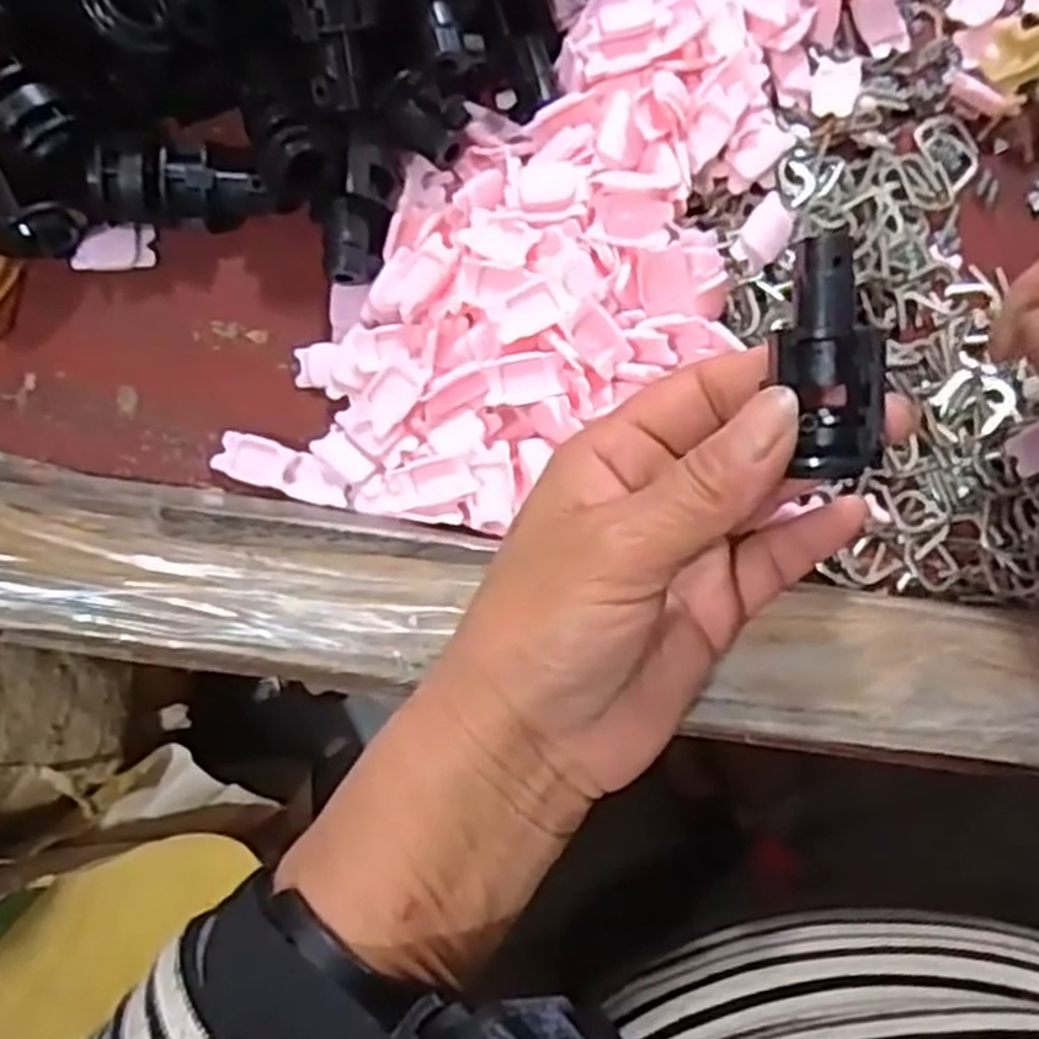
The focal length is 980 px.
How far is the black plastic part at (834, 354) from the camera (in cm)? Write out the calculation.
Opposite edges: (828, 229), (826, 481)
Actual size ≈ 5.8 cm
Size in pixels = √((828 − 826)² + (481 − 229)²) = 252 px
Distance = focal length × actual size ÷ size in pixels = 980 × 5.8 ÷ 252 = 22.6 cm
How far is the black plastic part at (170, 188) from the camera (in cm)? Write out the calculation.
Opposite edges: (88, 187), (269, 192)
Actual size ≈ 5.4 cm
Size in pixels = √((269 − 88)² + (192 − 187)²) = 181 px
Distance = focal length × actual size ÷ size in pixels = 980 × 5.4 ÷ 181 = 29.2 cm
